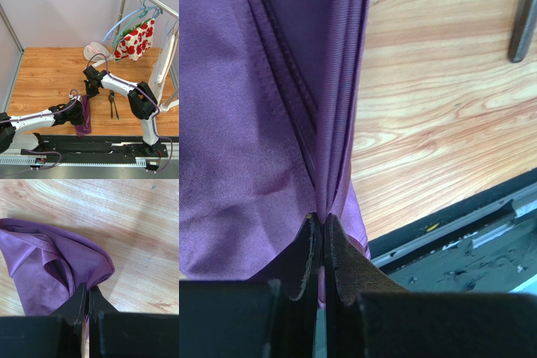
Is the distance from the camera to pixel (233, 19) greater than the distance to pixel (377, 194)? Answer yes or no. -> No.
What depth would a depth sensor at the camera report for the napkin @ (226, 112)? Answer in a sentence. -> That's 0.137 m.
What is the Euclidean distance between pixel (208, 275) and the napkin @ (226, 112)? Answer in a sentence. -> It comes to 0.084 m.
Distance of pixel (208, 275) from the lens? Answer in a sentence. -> I'd estimate 0.157 m.
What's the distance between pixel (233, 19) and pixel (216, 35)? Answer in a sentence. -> It comes to 0.010 m.
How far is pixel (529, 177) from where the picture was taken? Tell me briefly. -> 0.314 m from the camera.
